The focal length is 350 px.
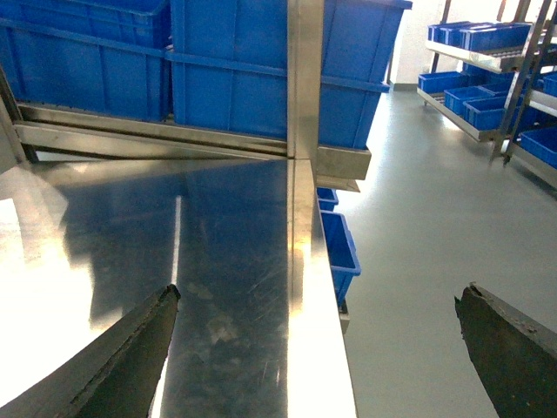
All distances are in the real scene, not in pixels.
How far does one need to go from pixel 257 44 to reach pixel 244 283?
525 mm

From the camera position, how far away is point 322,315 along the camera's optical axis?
373 mm

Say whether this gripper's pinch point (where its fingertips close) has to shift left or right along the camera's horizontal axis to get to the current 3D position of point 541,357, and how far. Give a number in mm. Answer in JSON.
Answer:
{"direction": "right", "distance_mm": 42}

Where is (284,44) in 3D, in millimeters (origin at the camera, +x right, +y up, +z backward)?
(-1, 353, -713)

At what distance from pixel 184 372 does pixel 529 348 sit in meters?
0.301

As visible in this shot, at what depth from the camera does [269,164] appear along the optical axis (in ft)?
2.418

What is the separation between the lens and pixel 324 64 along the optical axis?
2.399 feet

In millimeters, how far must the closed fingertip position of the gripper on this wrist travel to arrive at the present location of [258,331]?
272

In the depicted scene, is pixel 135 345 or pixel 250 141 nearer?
pixel 135 345

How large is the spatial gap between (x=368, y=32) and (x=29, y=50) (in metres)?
0.739

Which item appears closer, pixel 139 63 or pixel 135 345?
pixel 135 345

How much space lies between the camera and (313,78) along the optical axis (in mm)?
666

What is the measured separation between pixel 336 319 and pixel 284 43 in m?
0.578

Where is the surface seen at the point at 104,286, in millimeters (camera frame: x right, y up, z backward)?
(-212, -82, -411)

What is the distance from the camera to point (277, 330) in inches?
14.01

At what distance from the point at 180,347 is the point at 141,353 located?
0.276 meters

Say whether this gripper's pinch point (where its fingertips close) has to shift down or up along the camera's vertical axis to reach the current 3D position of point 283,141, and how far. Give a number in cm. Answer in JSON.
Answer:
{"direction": "up", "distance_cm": 19.3}

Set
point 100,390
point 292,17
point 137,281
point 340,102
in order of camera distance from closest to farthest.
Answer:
point 100,390, point 137,281, point 292,17, point 340,102

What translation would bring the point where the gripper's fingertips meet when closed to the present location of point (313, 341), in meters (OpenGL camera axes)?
(0.020, -0.100, -0.241)

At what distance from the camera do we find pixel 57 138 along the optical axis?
743mm

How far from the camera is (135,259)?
45.3 cm

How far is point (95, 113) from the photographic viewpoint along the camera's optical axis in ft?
2.548

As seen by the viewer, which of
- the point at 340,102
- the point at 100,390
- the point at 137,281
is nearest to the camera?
the point at 100,390

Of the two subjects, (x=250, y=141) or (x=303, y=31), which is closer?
(x=303, y=31)

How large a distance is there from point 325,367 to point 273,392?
0.170 feet

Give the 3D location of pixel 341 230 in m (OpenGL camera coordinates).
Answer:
(0.207, -0.049, -1.270)

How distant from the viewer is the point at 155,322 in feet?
0.293
